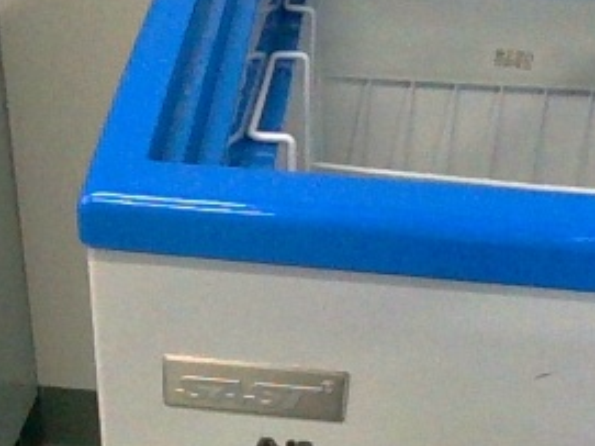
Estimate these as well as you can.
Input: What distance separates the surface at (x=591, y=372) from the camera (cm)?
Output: 32.5cm or so.
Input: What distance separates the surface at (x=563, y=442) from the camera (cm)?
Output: 34.1cm or so.
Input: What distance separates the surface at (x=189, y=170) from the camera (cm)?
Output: 31.2cm or so.
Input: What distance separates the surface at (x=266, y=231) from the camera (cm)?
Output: 29.8cm or so.
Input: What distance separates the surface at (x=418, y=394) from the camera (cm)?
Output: 33.3cm or so.
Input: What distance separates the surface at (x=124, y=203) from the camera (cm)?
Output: 29.7cm or so.
